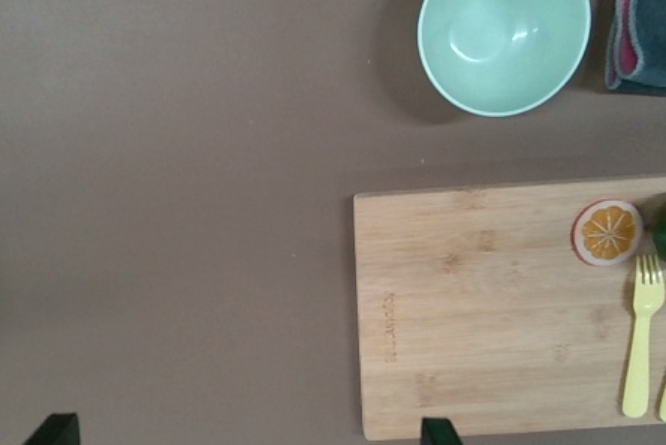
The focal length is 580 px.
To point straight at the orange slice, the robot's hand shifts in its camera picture up.
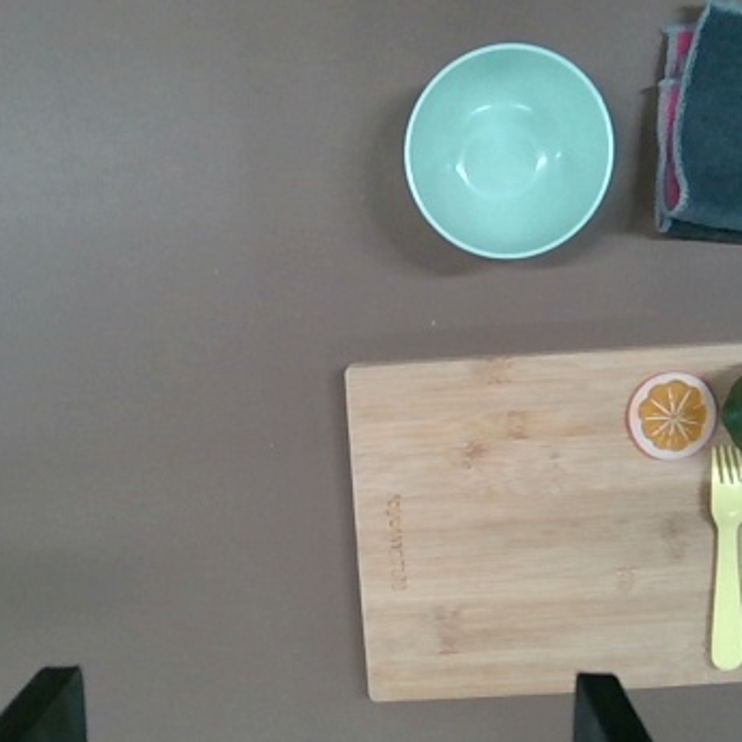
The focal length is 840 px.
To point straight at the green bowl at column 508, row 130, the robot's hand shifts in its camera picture up.
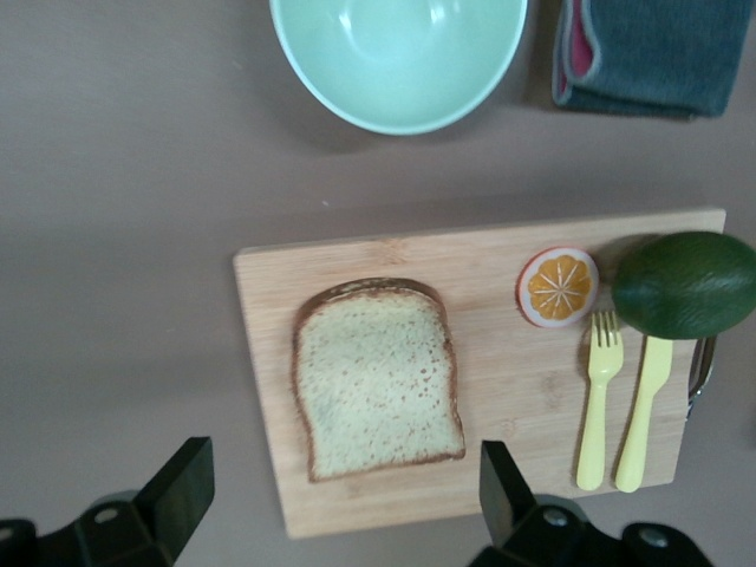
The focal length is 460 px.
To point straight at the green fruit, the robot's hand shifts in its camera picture up.
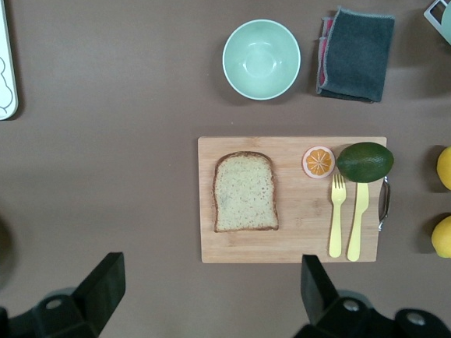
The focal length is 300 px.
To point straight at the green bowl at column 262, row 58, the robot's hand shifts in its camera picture up.
